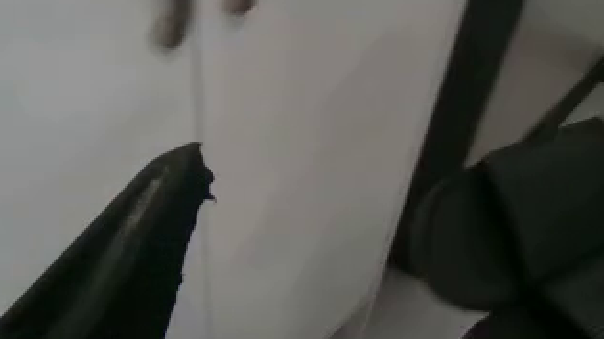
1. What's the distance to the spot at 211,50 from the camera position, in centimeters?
Roughly 23.5cm
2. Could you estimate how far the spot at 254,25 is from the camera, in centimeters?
Roughly 24.8cm
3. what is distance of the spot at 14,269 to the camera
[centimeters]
Roughly 20.3cm
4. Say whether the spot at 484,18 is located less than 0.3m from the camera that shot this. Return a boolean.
False
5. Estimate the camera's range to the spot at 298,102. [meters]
Roughly 0.296m
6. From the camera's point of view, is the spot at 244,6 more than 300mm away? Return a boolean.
False
